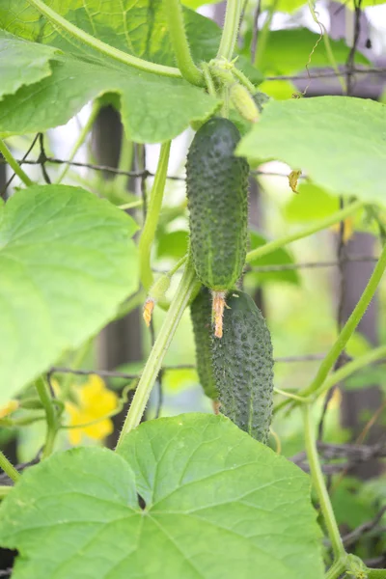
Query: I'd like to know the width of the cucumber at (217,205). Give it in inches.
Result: 1.2 in
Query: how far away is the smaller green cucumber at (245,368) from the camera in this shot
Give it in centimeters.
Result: 61.2 cm
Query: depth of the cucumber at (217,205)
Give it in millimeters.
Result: 559 mm
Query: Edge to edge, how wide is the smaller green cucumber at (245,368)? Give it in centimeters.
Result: 3.5 cm
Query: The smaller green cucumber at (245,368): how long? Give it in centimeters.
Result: 8.8 cm
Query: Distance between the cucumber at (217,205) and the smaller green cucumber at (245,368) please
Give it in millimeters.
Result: 108 mm
